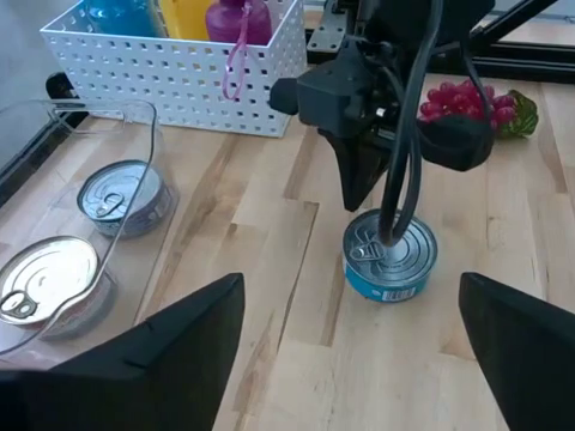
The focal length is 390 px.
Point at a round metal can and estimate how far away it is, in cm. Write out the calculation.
Location: (386, 269)
Edge pixels: (343, 247), (432, 267)
Apparent size = sqrt((432 - 343)^2 + (267 - 247)^2) = 91 px
True size ≈ 7.8 cm
Distance = focal length * true size / apparent size = 390 * 7.8 / 91 = 33.4 cm
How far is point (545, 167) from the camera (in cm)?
44.7
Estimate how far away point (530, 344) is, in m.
0.08
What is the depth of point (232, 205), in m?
0.43
